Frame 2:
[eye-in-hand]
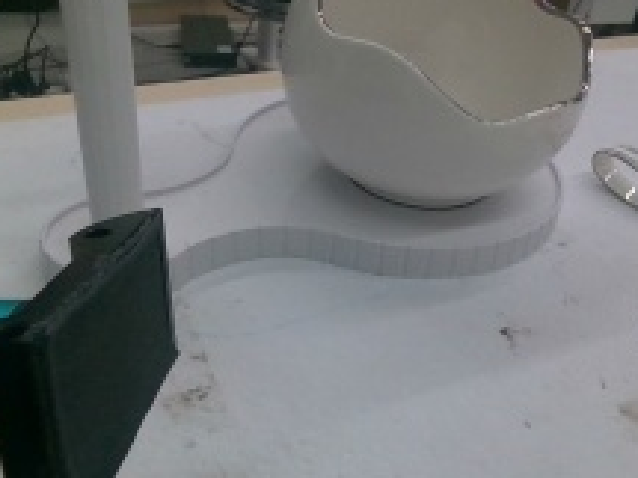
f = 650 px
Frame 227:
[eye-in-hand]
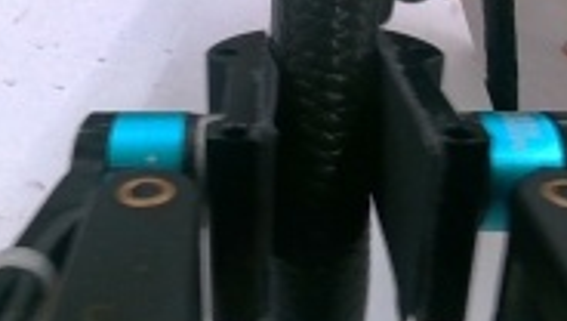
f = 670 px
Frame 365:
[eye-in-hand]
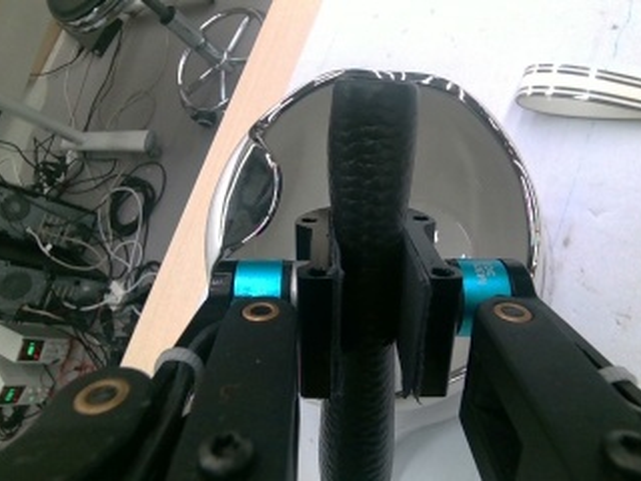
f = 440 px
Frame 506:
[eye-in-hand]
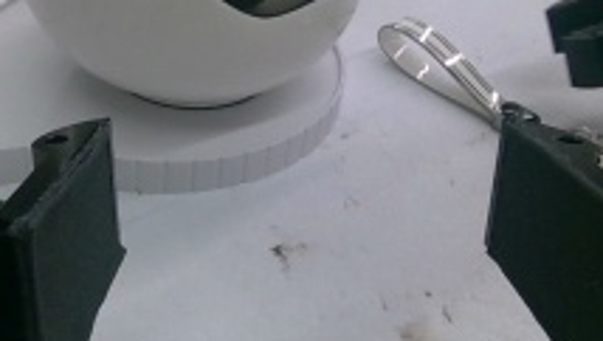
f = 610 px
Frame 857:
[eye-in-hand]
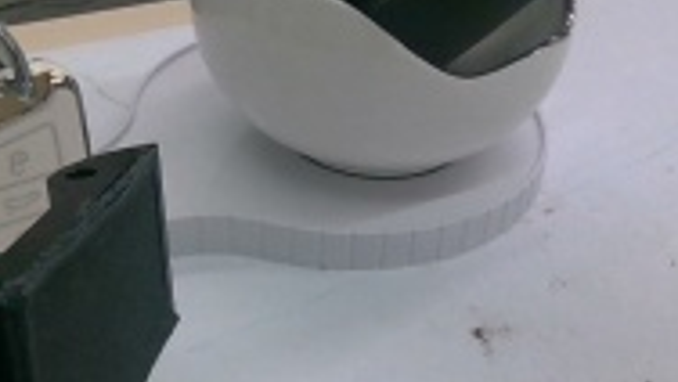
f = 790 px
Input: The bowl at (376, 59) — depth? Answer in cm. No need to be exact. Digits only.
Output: 23
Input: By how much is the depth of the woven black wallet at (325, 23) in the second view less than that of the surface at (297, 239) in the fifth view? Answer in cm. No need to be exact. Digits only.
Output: 17
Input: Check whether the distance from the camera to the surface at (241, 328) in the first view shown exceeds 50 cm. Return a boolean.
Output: False
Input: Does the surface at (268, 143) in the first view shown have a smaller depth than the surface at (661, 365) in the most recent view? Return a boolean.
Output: False
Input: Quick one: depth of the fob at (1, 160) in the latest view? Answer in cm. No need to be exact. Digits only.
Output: 19
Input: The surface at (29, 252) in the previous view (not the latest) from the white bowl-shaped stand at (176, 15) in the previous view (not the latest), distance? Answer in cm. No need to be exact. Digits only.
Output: 13
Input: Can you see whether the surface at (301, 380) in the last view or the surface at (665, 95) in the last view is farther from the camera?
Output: surface at (665, 95) in the last view
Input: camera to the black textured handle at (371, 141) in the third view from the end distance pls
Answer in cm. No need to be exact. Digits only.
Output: 9
